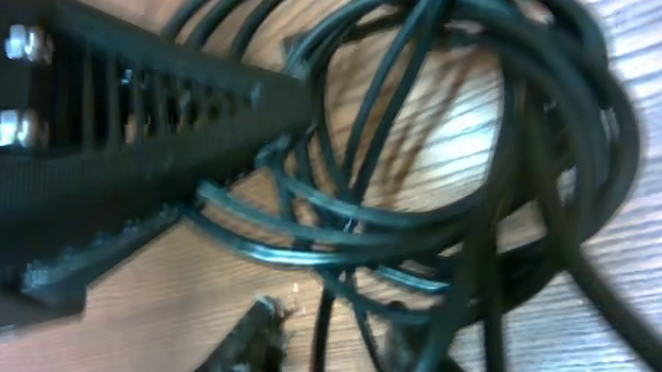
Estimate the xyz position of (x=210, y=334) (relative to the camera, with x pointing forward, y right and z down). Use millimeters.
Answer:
(230, -74, 92)

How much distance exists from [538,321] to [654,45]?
0.363 ft

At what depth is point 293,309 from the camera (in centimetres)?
20.1

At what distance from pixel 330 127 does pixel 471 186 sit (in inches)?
2.92

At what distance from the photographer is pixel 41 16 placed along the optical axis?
0.081 metres

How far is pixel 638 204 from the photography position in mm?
130

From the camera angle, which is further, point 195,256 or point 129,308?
point 129,308

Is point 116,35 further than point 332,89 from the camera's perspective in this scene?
No

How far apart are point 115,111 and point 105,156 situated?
0.66 inches

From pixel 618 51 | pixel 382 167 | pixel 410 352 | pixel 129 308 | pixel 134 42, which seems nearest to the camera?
pixel 410 352

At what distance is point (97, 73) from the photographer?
89mm

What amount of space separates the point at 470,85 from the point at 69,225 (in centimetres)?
14.7

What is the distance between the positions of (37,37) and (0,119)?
2.2 centimetres

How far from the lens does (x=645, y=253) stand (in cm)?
13.0

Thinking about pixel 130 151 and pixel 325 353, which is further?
pixel 325 353

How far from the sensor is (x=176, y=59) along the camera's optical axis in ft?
0.306

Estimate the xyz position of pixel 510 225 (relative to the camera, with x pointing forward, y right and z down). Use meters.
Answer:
(0.150, 0.074, 0.016)

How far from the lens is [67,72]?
84 mm

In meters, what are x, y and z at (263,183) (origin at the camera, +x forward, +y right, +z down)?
(0.208, -0.038, -0.002)

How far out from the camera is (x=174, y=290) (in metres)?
0.244

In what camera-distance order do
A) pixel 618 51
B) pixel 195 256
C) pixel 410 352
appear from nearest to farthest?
pixel 410 352
pixel 618 51
pixel 195 256

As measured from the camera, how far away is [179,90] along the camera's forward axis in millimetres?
95
